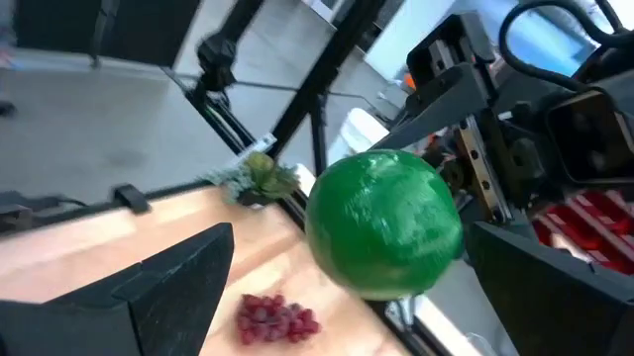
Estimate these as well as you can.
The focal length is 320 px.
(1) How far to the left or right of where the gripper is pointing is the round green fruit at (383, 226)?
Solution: 1.4 cm to the right
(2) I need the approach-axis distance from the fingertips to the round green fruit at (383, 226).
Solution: 0.9 cm
